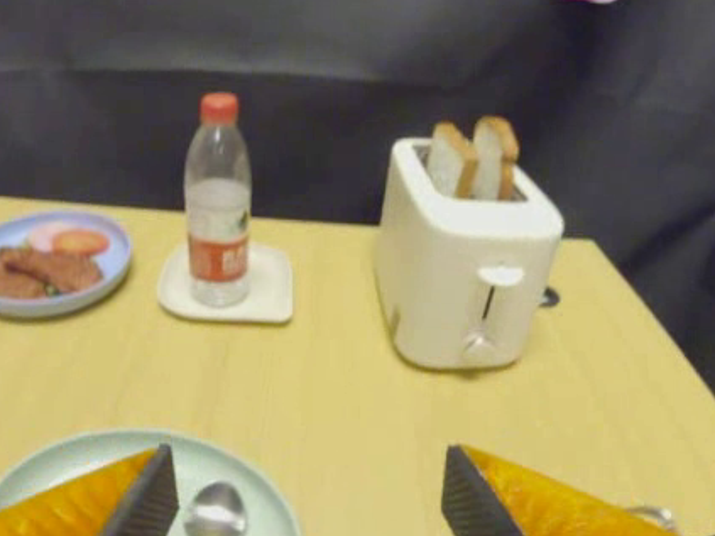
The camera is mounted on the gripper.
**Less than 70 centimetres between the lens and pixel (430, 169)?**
Yes

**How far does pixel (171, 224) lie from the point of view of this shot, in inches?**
Estimated at 27 inches.

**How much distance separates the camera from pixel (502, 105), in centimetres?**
Estimated at 78 centimetres.

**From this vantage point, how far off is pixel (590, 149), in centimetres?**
It's roughly 83 centimetres from the lens.

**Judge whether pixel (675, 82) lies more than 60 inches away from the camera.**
No

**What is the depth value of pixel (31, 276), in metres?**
About 0.49 metres.

